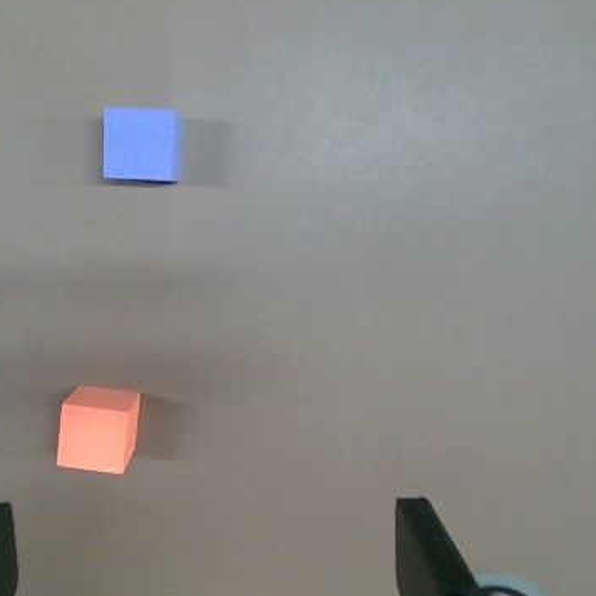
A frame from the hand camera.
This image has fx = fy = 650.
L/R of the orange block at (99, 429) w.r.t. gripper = left
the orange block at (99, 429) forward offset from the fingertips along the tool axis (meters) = 0.409
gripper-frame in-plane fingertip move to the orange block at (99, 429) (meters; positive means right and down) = -0.120, 0.127
